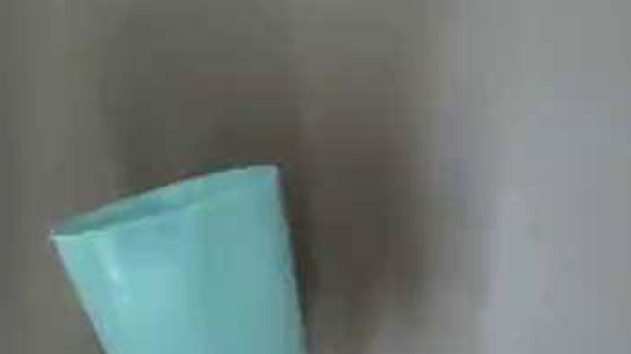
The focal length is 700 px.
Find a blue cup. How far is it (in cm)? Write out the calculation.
Location: (182, 274)
Edges: (107, 352), (295, 291)
Apparent size = √((295 - 107)² + (352 - 291)²) = 198 px
True size ≈ 6.3 cm
Distance = focal length · true size / apparent size = 700 · 6.3 / 198 = 22.3 cm
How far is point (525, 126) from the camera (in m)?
0.249
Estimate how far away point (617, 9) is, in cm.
24.3
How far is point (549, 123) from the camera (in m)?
0.248
